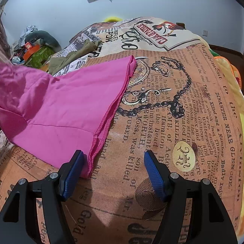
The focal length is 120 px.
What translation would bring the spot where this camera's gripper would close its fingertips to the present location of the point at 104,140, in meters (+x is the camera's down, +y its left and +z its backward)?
(-0.018, 0.011, -0.002)

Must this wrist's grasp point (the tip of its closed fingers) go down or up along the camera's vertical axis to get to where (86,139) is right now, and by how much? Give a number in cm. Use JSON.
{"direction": "up", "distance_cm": 2.0}

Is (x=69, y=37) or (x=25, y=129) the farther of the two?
(x=69, y=37)

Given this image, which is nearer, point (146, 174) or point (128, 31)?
point (146, 174)

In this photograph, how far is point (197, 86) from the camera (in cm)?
19.1

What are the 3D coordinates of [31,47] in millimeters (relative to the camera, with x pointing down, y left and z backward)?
(-1041, 1194, -946)

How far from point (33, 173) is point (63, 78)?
0.689 ft

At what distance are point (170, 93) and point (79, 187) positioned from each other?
18.9 cm

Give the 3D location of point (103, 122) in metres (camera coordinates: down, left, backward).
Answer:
(0.001, 0.023, -0.141)

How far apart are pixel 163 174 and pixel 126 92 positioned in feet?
0.47

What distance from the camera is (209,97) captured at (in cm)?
17.3

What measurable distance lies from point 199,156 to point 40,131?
8.51 inches

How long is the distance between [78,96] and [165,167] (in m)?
0.16

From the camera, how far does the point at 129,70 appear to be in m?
0.22

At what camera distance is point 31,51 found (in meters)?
0.96

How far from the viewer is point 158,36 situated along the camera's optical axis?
34.7 cm

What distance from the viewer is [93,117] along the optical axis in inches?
5.77

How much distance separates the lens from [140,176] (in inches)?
4.05

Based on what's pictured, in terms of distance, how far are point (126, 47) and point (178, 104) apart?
0.929 ft

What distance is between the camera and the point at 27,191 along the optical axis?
0.151 ft

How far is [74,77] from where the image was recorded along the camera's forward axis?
222mm

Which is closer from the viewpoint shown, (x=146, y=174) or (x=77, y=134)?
(x=146, y=174)

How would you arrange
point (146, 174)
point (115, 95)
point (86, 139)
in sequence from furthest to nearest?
point (115, 95) → point (86, 139) → point (146, 174)

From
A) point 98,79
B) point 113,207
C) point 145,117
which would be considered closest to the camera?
point 113,207

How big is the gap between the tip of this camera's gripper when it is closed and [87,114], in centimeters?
6.5

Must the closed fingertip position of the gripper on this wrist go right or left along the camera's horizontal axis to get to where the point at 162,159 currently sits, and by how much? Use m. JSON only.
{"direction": "right", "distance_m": 0.054}

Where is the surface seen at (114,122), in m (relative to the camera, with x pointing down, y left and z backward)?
(0.000, 0.010, -0.148)
